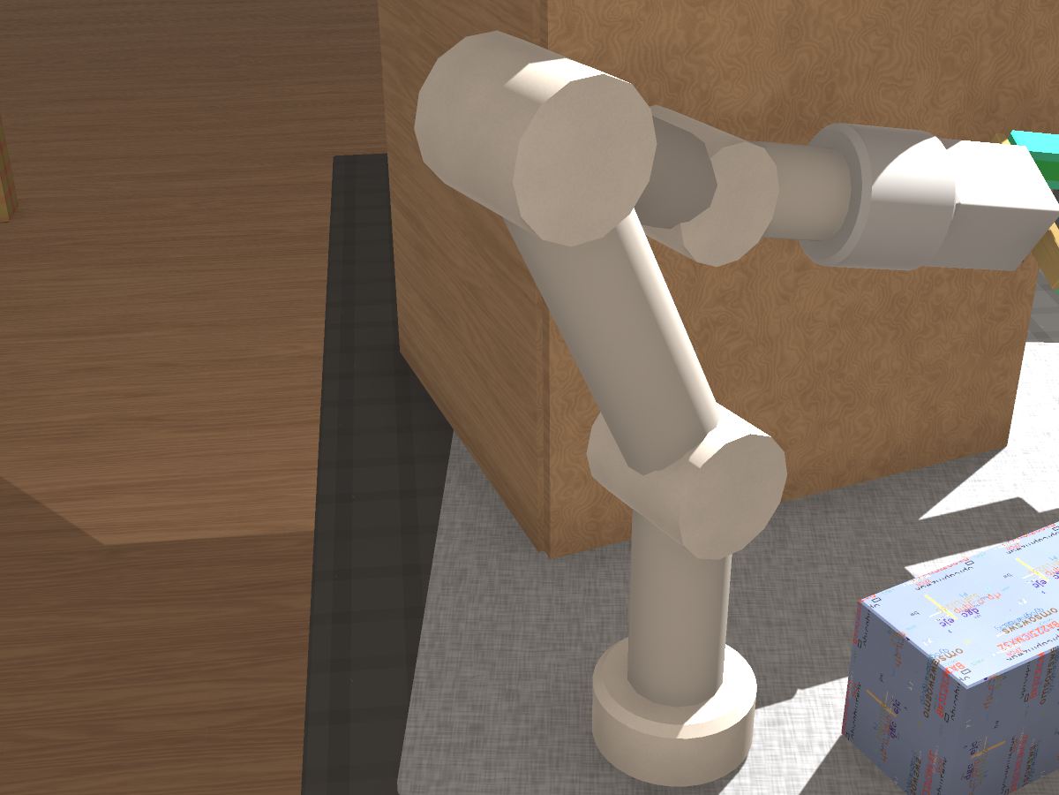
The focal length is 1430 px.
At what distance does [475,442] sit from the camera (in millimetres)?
833

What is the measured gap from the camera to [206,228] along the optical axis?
305.6 cm

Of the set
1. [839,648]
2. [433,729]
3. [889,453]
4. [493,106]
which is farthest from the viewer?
[889,453]

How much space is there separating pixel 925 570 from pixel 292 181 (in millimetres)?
2718

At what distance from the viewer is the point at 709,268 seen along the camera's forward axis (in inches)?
27.83

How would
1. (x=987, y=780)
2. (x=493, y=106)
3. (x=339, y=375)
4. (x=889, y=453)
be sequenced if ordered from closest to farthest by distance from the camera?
(x=493, y=106) → (x=987, y=780) → (x=889, y=453) → (x=339, y=375)

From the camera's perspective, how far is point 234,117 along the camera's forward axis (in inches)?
145.12

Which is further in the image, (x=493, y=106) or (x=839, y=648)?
(x=839, y=648)

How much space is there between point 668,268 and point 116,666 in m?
1.333

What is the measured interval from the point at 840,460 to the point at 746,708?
23.2 centimetres

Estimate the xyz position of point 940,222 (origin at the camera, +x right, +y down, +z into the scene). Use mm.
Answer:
(181, -77, 632)

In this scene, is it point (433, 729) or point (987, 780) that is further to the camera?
point (433, 729)

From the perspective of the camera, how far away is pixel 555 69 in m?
0.433

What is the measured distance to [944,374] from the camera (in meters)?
0.801

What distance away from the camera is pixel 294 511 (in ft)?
6.960

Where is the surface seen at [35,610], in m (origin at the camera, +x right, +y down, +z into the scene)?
(-0.663, 0.286, 1.921)

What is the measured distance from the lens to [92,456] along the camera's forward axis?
2.261m

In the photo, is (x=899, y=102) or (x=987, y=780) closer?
(x=987, y=780)

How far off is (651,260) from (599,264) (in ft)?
0.090

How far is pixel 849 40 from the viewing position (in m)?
0.676

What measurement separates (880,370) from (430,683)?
0.301 metres

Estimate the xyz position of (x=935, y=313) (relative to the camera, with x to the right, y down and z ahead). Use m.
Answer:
(0.221, -0.046, 0.777)

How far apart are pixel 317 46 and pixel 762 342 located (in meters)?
3.725
